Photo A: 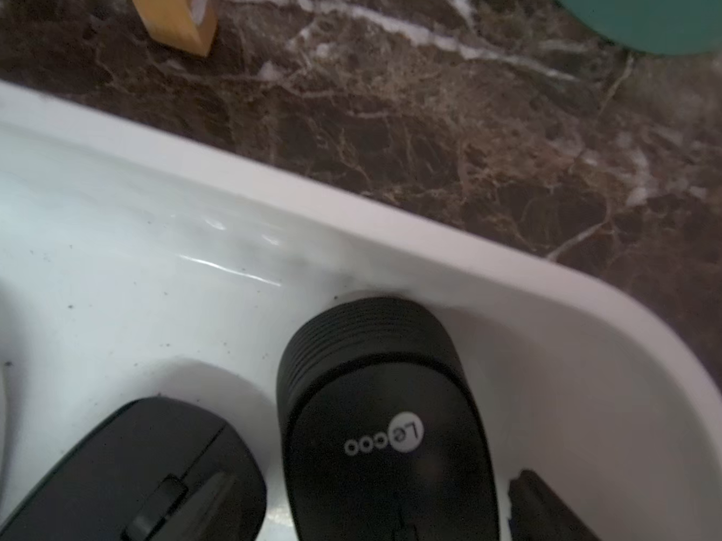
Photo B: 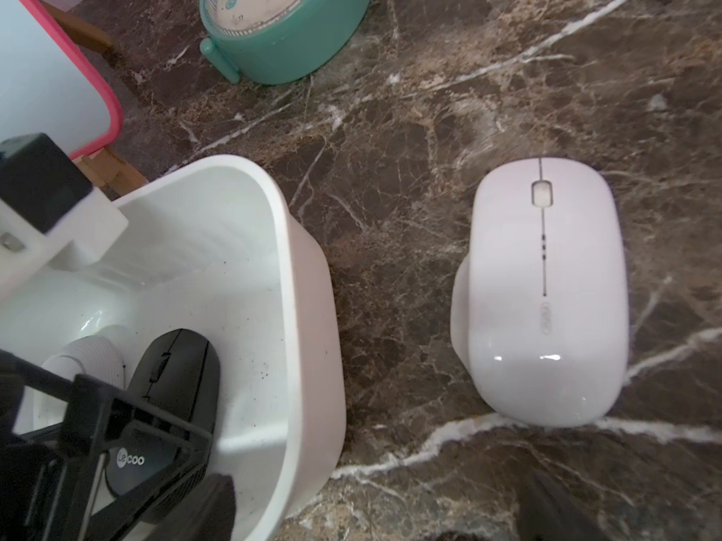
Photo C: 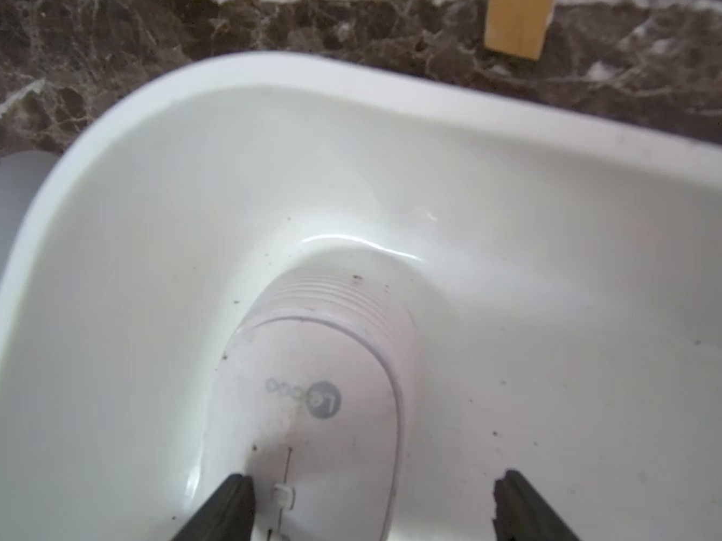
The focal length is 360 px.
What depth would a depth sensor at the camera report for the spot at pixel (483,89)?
12.9 cm

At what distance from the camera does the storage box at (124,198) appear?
8.2 cm

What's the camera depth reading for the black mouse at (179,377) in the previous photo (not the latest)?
20.9 cm

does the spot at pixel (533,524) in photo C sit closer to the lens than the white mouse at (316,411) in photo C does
yes

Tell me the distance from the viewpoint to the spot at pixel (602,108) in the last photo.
12.1 cm

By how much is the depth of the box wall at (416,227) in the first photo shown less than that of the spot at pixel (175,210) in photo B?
14.9 cm

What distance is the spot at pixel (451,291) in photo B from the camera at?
18.2 cm

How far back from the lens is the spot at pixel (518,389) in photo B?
13.6 cm

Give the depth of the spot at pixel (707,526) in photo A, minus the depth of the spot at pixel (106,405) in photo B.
-6.9 cm

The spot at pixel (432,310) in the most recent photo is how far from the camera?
11.9 cm

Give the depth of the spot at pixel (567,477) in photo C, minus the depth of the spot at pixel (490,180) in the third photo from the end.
-2.3 cm

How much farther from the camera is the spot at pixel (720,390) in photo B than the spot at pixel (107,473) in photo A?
3.6 cm

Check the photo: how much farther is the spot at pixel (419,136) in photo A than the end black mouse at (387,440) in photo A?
3.9 cm

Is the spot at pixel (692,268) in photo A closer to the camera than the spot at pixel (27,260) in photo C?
no

